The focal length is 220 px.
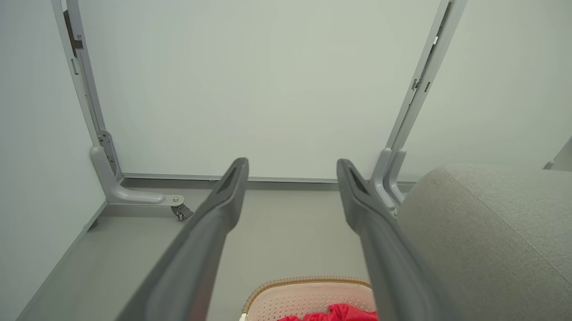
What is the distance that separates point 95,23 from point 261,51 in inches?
16.22

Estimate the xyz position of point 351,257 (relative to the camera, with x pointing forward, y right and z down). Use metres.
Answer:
(0.671, 0.199, 0.318)

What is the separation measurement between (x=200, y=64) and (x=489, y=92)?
992 millimetres

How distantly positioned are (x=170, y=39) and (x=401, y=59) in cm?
66.8

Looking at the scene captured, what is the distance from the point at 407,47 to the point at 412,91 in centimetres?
15.1

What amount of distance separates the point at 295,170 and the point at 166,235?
469mm

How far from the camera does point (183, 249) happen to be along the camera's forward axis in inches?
2.51

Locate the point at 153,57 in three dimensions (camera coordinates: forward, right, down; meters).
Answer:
(0.571, -0.353, -0.257)

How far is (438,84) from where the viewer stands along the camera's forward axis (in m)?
0.733

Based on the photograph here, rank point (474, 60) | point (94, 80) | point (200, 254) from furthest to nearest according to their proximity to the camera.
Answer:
point (474, 60) > point (94, 80) > point (200, 254)

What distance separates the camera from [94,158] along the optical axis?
0.544 meters

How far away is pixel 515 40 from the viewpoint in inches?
26.81

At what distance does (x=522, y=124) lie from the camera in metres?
0.870

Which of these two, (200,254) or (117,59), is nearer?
(200,254)

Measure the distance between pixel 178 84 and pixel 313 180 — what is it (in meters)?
0.574

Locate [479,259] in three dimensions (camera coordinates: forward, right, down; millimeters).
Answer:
(412, 376, 207)

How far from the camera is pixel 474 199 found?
46.8cm

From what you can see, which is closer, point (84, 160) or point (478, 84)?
point (84, 160)

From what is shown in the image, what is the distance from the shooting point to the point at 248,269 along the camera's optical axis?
1.958 feet

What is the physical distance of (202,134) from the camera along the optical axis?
2.310ft

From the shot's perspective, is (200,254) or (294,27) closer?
(200,254)

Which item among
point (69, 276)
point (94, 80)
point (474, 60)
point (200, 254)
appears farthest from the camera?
point (474, 60)

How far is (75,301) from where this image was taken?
1.526ft
